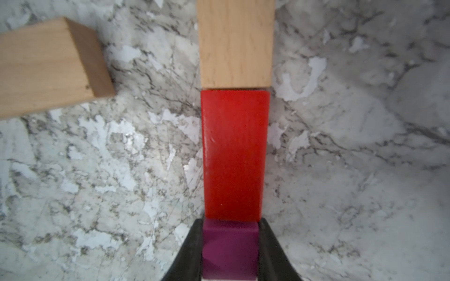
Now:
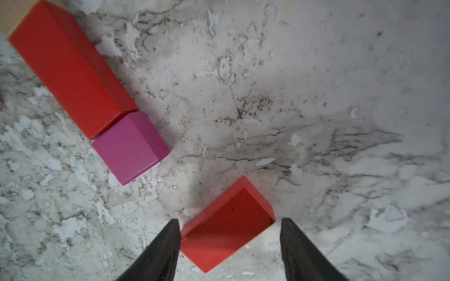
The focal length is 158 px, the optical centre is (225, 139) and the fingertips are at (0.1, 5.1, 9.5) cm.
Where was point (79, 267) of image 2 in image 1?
[77, 274]
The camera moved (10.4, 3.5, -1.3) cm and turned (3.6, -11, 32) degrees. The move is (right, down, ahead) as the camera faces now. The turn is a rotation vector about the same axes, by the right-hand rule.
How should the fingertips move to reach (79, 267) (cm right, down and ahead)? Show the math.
Match in image 1: (77, 274)
Lens distortion: small
Without the rotation = (77, 274) rotated by (-3.6, 11, -32) degrees = (204, 326)
Disparity in x = 204 - 79 = 125 px
Pixels from centre = 204 - 225 = -21 px
Depth = (focal length * move right - pixels from centre * move ahead) / disparity = (158 * 10.4 - (-21) * (-1.3)) / 125 = (1643.2 - 27.3) / 125 = 1615.9 / 125 = 12.9 cm
Right of the camera ≈ -12.0 cm
Down from the camera ≈ 9.8 cm
From the fingertips = (right, down, depth) - fingertips = (-12.0, 9.8, 12.9) - (0.1, 5.1, 9.5) = (-12.1, 4.7, 3.4) cm
Would closing now pinch that exact spot? no
